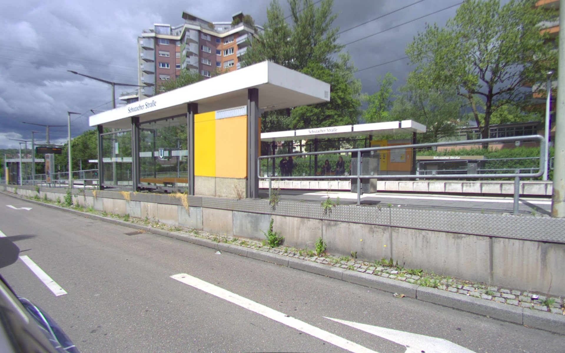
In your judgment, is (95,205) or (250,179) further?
(95,205)

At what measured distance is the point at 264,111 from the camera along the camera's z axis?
6.66m

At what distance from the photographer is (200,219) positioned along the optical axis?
7535 mm

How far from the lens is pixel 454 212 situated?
147 inches

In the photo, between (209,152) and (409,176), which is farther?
(209,152)

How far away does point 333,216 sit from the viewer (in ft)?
16.1

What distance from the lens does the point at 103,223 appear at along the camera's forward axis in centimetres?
1006

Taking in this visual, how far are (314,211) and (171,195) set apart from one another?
4879mm

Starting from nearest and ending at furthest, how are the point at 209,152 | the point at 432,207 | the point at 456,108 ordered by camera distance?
the point at 432,207 → the point at 209,152 → the point at 456,108

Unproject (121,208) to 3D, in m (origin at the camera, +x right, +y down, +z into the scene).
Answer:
(-5.78, 1.19, 10.86)

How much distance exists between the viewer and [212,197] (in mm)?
7135

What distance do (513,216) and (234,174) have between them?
16.2ft

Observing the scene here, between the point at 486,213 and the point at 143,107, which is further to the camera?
the point at 143,107

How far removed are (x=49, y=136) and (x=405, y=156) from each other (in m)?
53.0

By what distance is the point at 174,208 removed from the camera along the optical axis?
8.33 metres

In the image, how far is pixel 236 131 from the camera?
655 centimetres

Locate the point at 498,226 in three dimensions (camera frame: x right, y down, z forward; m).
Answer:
(2.56, 0.57, 3.42)

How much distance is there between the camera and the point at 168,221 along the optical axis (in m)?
8.55

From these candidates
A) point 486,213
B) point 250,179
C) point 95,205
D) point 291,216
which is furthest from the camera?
point 95,205

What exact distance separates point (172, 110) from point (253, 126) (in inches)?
154

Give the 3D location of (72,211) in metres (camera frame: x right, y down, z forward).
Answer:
(-9.19, 1.55, 13.12)

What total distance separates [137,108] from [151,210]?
10.7 feet

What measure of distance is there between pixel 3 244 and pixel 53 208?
10225 mm
